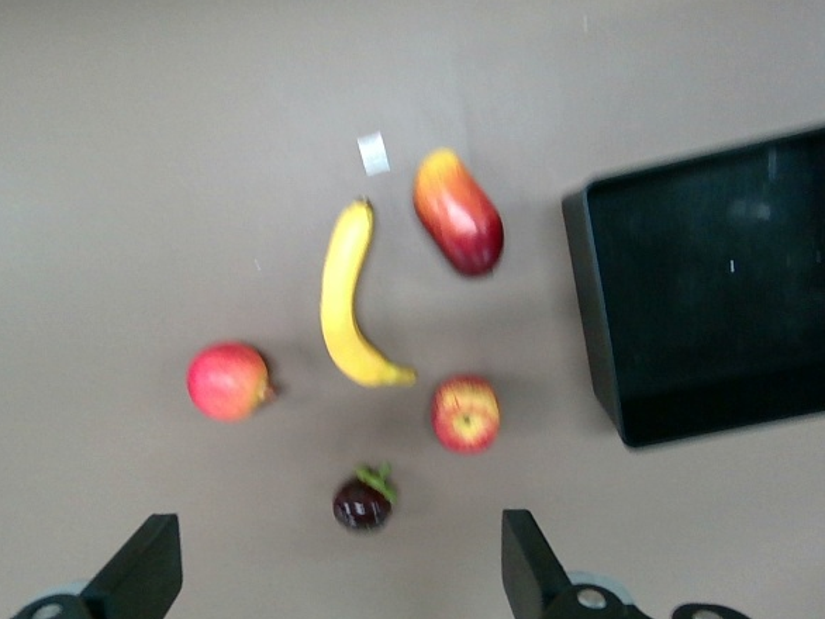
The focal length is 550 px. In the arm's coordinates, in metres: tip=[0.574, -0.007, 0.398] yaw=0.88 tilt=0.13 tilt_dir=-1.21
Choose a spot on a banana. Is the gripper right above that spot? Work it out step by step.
Banana: pixel (347, 304)
Where the gripper would land: (394, 299)
Gap right in the picture ~ -0.045 m
Gap up in the picture ~ 0.001 m
Picture right, in the arm's axes = (cos(yaw), sin(yaw)) = (cos(0.88), sin(0.88)) = (0.637, 0.771)
Picture up, in the arm's axes = (-sin(yaw), cos(yaw)) = (-0.771, 0.637)
Move = gap right * picture right + gap up * picture up = -0.045 * (0.637, 0.771) + 0.001 * (-0.771, 0.637) = (-0.029, -0.034) m
New position = tip + move = (0.574, -0.007) + (-0.029, -0.034) = (0.545, -0.041) m
Length of the move = sqrt((-0.029)**2 + (-0.034)**2) = 0.045 m
Lined up (within 0.02 m)? 0.045 >= 0.02, so no
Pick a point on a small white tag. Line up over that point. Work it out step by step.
Small white tag: pixel (375, 155)
Where the gripper would land: (394, 299)
Gap right in the picture ~ -0.017 m
Gap up in the picture ~ 0.143 m
Picture right, in the arm's axes = (cos(yaw), sin(yaw)) = (cos(0.88), sin(0.88)) = (0.637, 0.771)
Picture up, in the arm's axes = (-sin(yaw), cos(yaw)) = (-0.771, 0.637)
Move = gap right * picture right + gap up * picture up = -0.017 * (0.637, 0.771) + 0.143 * (-0.771, 0.637) = (-0.121, 0.078) m
New position = tip + move = (0.574, -0.007) + (-0.121, 0.078) = (0.453, 0.071) m
Length of the move = sqrt((-0.121)**2 + 0.078**2) = 0.144 m
Lined up to begin with (within 0.02 m)? 0.144 >= 0.02, so no
